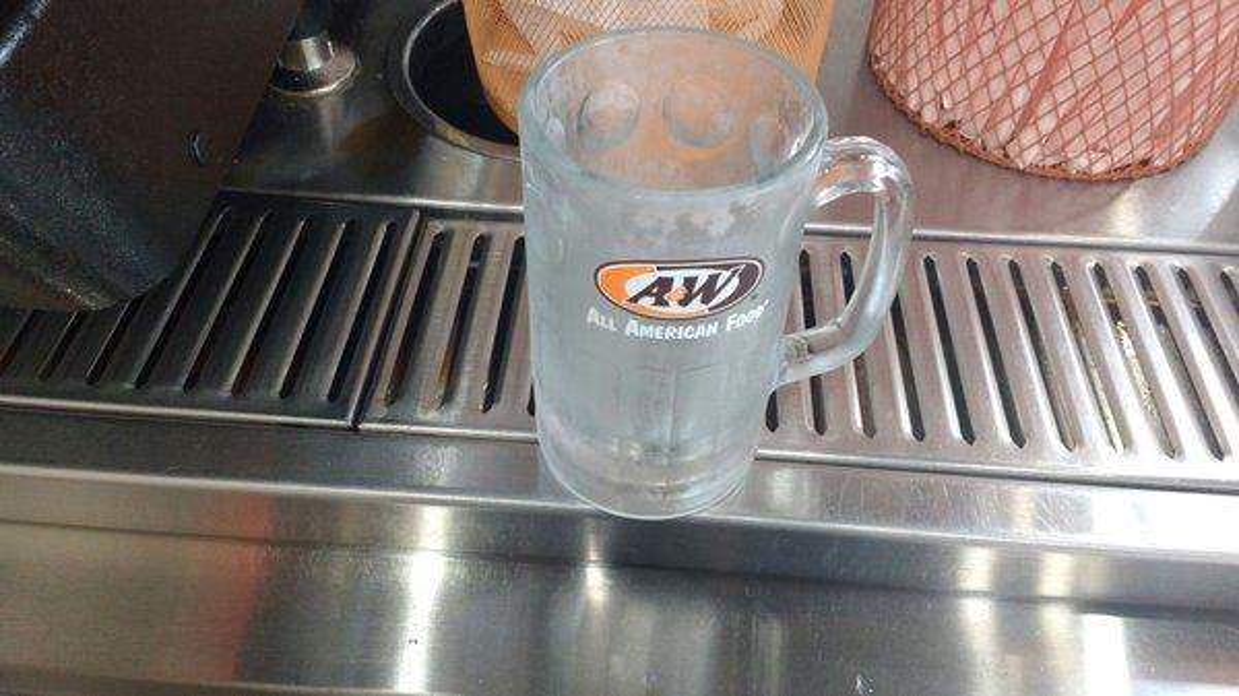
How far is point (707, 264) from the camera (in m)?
0.33
